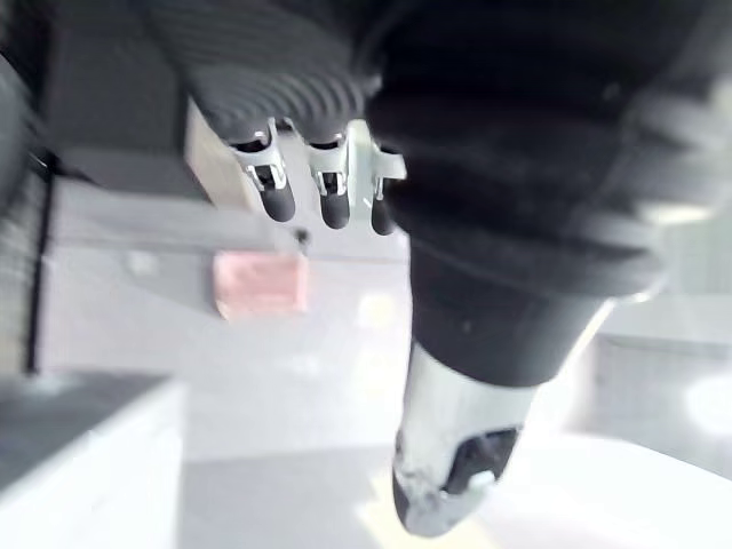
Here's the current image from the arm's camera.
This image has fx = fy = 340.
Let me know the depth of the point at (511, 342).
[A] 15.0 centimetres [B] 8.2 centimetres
[B] 8.2 centimetres
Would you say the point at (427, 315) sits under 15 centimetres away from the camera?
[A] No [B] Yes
[B] Yes
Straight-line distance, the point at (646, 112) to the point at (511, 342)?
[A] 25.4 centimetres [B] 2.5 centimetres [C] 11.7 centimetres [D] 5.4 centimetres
[D] 5.4 centimetres
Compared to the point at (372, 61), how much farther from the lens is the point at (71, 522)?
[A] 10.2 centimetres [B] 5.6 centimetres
[A] 10.2 centimetres
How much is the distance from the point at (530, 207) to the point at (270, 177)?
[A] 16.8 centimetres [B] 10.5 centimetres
[A] 16.8 centimetres
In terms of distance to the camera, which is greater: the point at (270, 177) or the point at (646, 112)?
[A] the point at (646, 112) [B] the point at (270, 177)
[B] the point at (270, 177)
